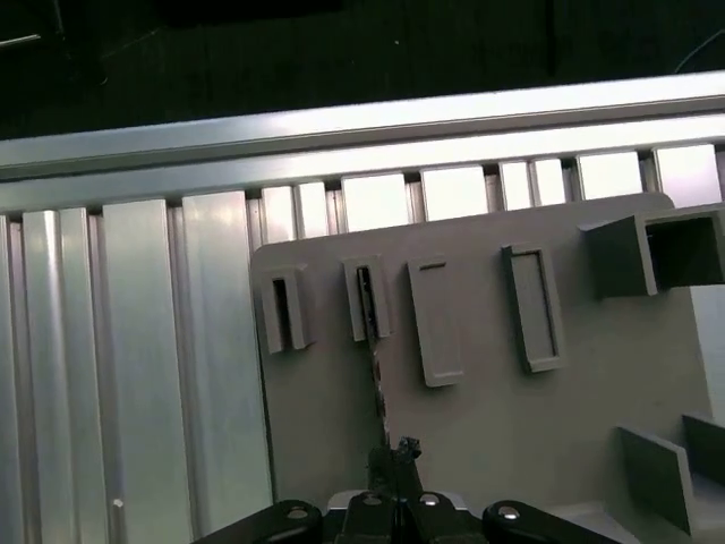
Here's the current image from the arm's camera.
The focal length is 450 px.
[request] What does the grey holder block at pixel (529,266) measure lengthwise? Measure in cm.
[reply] Approximately 5.6 cm.
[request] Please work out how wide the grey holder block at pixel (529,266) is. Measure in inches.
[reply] Somewhere near 0.8 in.
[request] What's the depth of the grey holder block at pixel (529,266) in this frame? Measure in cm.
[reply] About 20.5 cm from the camera.
